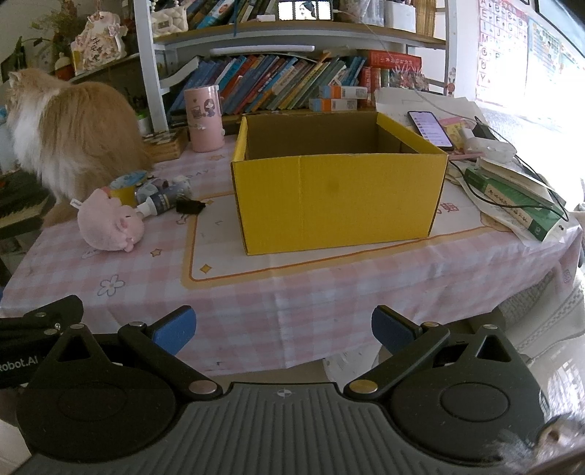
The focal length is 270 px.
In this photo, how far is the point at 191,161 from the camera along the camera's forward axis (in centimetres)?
58.3

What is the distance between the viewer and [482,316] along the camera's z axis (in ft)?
2.69

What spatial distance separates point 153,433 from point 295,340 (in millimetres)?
313

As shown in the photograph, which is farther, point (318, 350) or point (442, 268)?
point (318, 350)

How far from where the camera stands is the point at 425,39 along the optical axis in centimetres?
60.0

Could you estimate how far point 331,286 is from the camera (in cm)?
28.6

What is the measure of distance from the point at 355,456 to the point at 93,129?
22.38 inches

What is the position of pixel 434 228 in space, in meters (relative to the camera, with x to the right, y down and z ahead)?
(0.213, -0.019, 0.340)

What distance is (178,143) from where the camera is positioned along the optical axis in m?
0.61

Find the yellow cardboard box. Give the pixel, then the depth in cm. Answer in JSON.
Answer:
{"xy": [337, 199], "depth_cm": 27.7}

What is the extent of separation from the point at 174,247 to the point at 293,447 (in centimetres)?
33.2

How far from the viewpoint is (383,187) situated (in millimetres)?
272

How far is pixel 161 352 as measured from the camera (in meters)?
0.07

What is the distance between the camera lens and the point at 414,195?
0.923 feet

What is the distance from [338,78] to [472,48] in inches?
33.50

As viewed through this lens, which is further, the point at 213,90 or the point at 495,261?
the point at 213,90

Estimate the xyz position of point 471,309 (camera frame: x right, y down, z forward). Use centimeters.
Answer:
(33.6, 12.0, 38.9)

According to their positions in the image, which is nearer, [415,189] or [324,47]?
[415,189]
